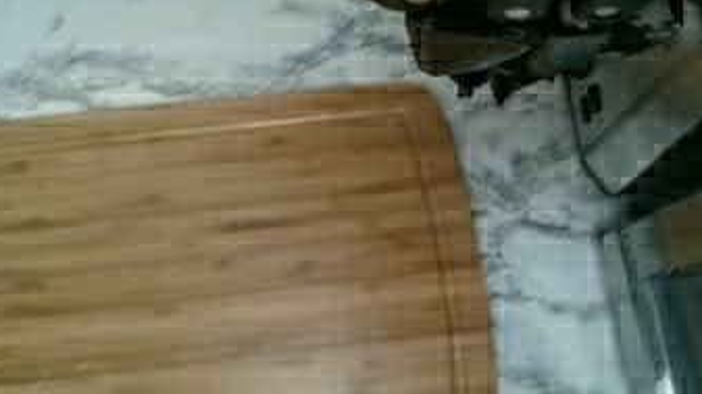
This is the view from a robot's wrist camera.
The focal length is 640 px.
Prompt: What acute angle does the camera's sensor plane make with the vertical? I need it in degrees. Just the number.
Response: 75

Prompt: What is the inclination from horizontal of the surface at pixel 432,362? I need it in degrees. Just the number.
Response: 1

